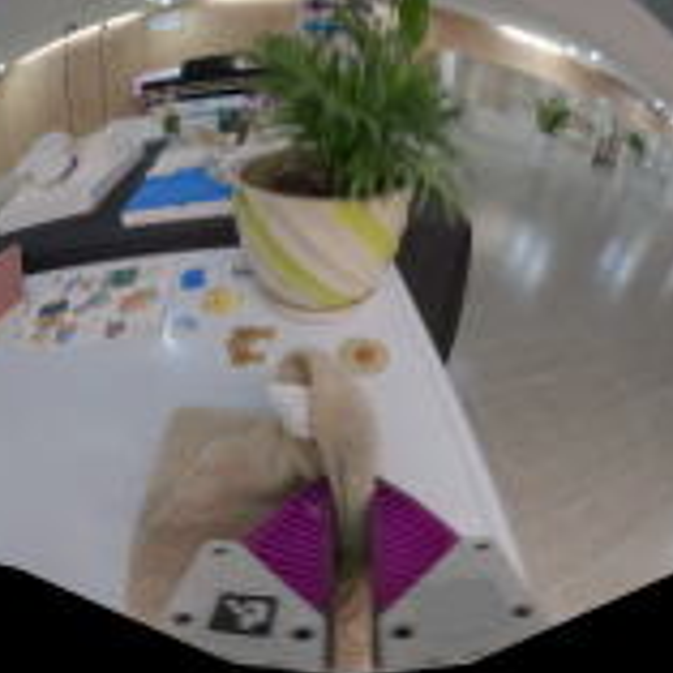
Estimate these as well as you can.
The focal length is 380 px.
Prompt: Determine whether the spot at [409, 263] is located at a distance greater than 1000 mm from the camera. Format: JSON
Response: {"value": false}

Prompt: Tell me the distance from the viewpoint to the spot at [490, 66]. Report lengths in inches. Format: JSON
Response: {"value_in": 162.6}

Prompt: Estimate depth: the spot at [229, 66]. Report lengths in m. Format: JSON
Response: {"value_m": 2.788}

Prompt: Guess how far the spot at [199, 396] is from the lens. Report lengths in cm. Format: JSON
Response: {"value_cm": 32.7}

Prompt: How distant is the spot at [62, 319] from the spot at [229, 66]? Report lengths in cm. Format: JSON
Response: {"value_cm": 358.2}

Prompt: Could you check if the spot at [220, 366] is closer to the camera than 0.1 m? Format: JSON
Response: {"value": false}

